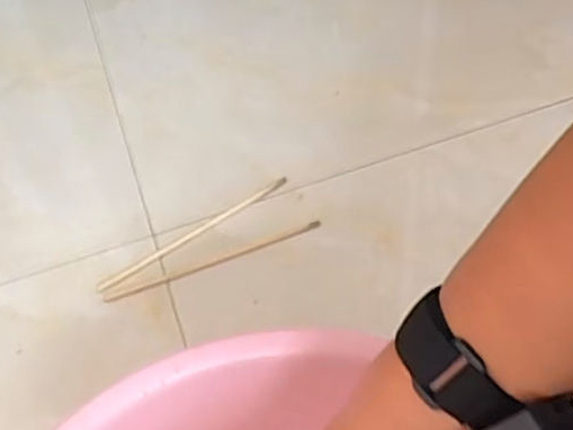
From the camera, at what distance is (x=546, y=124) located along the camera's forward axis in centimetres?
64.7

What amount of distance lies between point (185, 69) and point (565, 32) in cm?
40.3

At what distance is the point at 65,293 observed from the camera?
0.584 m

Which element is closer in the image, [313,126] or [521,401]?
[521,401]

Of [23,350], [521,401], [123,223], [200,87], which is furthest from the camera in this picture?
[200,87]

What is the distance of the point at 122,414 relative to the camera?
39.0 cm

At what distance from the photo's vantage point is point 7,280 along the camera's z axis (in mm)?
597

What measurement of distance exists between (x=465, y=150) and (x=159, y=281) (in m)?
0.301

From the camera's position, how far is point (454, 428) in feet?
0.832

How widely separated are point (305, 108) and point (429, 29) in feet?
0.561

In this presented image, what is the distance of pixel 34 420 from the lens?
1.703 feet

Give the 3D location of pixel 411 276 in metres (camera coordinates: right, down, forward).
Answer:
(0.104, 0.051, 0.573)

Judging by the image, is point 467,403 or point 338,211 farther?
point 338,211

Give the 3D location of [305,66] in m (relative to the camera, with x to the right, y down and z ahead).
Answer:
(0.020, -0.155, 0.723)

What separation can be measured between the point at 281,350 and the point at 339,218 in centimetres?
22.1

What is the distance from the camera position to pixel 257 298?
0.573m

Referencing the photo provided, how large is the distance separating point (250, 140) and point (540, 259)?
465 millimetres

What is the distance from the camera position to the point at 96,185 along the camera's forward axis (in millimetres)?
653

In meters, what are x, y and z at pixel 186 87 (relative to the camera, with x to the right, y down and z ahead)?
(-0.102, -0.130, 0.707)

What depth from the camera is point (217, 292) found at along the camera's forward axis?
0.574 meters

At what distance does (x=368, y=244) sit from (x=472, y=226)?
0.306 feet

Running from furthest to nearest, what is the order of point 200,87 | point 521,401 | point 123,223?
1. point 200,87
2. point 123,223
3. point 521,401

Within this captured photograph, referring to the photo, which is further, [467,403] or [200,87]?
[200,87]
